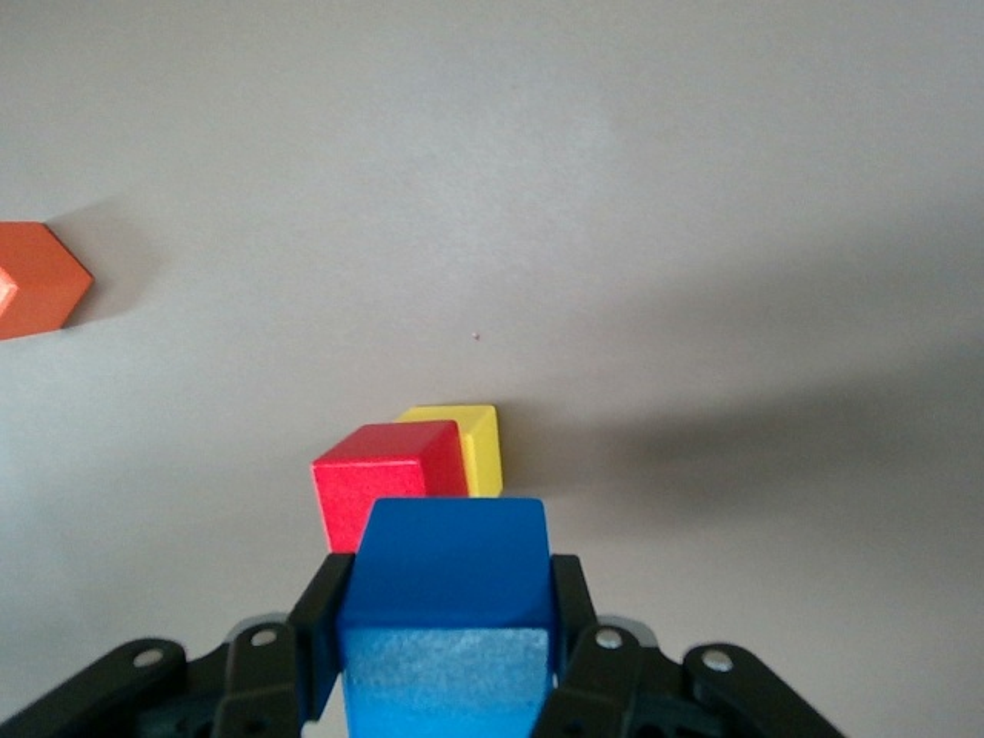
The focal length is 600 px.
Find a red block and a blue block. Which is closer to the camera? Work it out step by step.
Red block: at (388, 460), depth ≈ 22.3 cm
Blue block: at (446, 618), depth ≈ 13.0 cm
Comparison: 13.0 < 22.3
Closer: blue block
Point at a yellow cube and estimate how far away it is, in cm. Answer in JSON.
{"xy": [477, 422], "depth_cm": 29.3}
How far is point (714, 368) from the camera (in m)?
0.289
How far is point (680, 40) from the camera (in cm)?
26.1
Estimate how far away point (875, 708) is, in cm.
30.8
